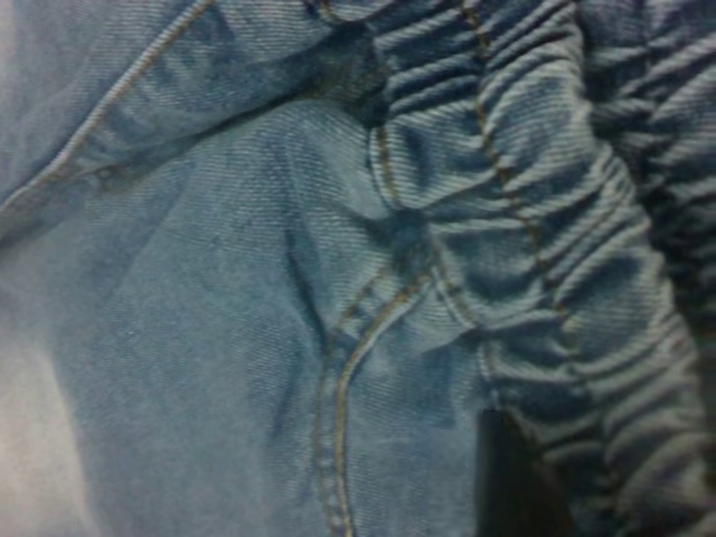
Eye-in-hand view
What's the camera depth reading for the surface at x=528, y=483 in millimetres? 97 millimetres.
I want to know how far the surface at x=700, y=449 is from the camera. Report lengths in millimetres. 96 millimetres.
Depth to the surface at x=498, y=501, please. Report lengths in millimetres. 92 millimetres.
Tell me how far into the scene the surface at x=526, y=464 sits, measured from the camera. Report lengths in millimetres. 102 millimetres.
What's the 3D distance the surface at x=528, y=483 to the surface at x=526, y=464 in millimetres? 5 millimetres.
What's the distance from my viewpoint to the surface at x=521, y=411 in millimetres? 113 millimetres.
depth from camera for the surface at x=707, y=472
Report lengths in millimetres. 95 millimetres.
